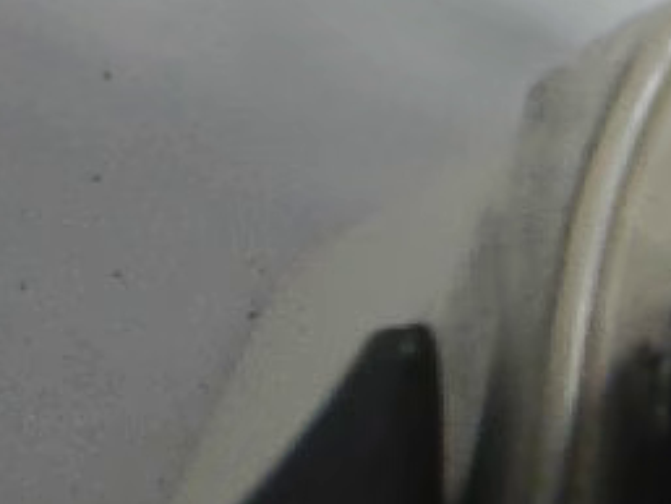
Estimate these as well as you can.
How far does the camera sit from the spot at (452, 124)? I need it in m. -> Around 0.270 m.
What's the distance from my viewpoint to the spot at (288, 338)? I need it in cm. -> The spot at (288, 338) sits about 25.2 cm away.
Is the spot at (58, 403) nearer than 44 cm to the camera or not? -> Yes.
